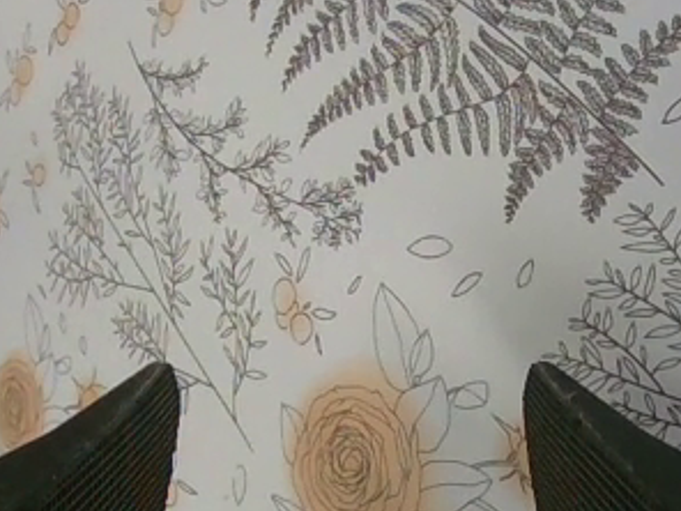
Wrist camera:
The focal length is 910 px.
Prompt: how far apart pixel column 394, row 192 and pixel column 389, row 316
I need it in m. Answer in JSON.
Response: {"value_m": 0.029}

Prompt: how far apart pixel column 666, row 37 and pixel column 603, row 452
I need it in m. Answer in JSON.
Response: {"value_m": 0.097}

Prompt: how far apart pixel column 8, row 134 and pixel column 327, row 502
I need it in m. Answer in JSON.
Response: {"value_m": 0.208}

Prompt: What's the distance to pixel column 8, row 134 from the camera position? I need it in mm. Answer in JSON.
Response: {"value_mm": 351}

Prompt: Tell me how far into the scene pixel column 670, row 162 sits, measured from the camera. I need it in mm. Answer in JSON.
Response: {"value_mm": 168}

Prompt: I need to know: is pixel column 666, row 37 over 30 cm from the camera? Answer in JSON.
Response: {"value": false}

